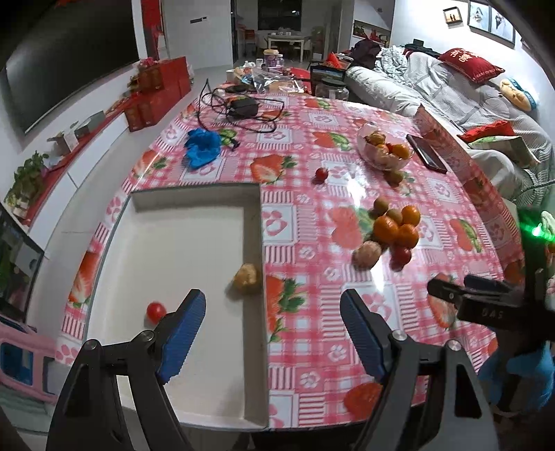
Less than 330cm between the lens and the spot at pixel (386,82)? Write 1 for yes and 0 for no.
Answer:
1
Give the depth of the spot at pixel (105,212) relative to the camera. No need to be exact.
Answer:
25cm
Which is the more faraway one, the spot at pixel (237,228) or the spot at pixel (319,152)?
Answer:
The spot at pixel (319,152)
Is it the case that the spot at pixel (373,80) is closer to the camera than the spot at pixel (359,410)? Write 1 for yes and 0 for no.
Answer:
0
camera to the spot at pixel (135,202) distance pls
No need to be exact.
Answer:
29cm
